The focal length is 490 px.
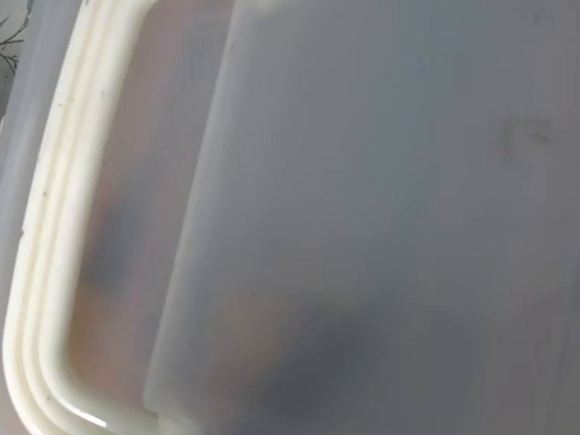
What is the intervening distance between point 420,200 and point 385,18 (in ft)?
0.113

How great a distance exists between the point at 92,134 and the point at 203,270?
0.043 metres

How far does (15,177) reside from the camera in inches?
5.20

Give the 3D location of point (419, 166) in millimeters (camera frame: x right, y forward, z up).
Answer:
(21, 105, 8)

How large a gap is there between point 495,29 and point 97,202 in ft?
0.285

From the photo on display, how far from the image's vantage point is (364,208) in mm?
105

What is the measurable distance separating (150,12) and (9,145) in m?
0.057

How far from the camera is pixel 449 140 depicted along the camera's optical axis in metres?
0.106

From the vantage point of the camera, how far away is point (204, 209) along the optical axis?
0.108 meters

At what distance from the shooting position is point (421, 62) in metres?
0.109

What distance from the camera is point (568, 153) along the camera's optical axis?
0.105 meters

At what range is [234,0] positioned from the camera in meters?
0.121

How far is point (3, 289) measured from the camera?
0.404 feet

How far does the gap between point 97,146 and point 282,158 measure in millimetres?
44

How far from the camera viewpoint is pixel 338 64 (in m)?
0.110

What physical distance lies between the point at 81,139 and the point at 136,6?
33mm

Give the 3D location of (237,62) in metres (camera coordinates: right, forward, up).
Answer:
(-0.012, 0.112, 0.031)

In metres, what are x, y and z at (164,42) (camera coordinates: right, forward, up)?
(-0.032, 0.127, 0.042)
